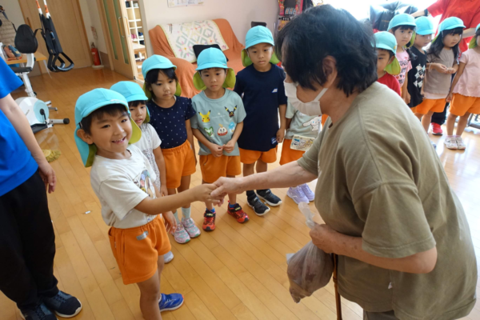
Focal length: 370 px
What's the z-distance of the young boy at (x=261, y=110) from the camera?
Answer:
1.995 m
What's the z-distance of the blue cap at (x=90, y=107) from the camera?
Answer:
1.145 m
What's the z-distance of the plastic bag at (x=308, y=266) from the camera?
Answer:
1.156 m
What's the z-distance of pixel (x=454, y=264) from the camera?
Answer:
0.931 m
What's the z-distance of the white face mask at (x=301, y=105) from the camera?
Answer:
1.030 m
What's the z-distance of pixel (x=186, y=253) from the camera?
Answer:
1.894 m
